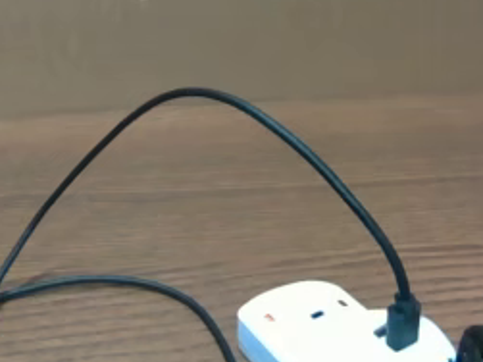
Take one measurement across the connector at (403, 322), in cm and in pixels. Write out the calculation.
Physical size ~ 2.1 cm
Edge pixels: (403, 299), (403, 347)
Apparent size = 347 - 299 = 48 px
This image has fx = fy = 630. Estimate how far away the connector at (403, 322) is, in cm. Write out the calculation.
Distance = focal length * physical size / apparent size = 630 * 2.1 / 48 = 27.6 cm
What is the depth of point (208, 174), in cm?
50.1
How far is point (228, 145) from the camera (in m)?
0.543
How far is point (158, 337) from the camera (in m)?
0.346
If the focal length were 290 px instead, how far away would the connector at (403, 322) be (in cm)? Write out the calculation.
Distance = focal length * physical size / apparent size = 290 * 2.1 / 48 = 12.7 cm
